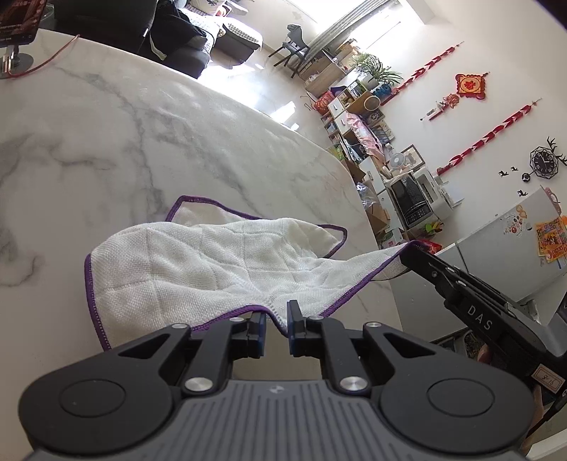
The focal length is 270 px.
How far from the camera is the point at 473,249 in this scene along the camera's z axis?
1.285 m

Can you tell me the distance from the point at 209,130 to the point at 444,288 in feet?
1.184

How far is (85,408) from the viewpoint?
0.132 ft

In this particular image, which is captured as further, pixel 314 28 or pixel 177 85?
pixel 314 28

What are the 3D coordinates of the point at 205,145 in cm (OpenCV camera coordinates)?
(-9.8, -13.6, 33.8)

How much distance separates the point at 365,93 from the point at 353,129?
1.966 feet

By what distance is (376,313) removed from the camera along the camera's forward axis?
412 mm

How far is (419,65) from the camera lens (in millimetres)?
2433

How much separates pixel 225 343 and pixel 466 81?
331.4 cm

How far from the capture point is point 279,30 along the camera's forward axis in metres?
3.409

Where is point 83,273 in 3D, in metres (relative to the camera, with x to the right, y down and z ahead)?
(-0.152, 0.023, 0.166)

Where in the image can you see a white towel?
(213, 262)

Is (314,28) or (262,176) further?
(314,28)

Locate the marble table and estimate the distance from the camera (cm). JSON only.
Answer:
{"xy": [106, 142], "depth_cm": 23.3}

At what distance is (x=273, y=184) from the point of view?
394 mm

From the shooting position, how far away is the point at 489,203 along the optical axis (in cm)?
164.4

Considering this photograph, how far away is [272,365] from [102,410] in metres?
0.218

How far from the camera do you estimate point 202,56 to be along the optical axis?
0.931 m

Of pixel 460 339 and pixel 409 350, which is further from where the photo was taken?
pixel 460 339
